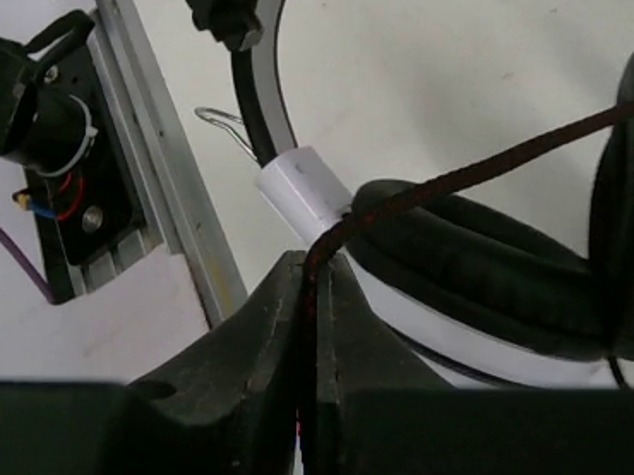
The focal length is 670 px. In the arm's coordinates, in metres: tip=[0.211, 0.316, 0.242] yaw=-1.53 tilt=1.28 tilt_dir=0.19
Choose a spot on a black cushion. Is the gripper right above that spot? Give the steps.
Black cushion: at (482, 268)
Where the gripper would land: (422, 318)
Gap right in the picture ≈ 0.021 m
Gap up in the picture ≈ 0.014 m
Picture right, in the arm's axes = (cos(yaw), sin(yaw)) = (cos(-1.53), sin(-1.53)) = (0.041, -0.999)
Picture up, in the arm's axes = (-sin(yaw), cos(yaw)) = (0.999, 0.041)
Move = gap right * picture right + gap up * picture up = 0.021 * (0.041, -0.999) + 0.014 * (0.999, 0.041) = (0.015, -0.020) m
Target = tip + move = (0.211, 0.316) + (0.015, -0.020) = (0.226, 0.296) m
Distance to move = sqrt(0.015^2 + (-0.020)^2) = 0.025 m
Lined up (within 0.02 m)? 0.025 >= 0.02, so no
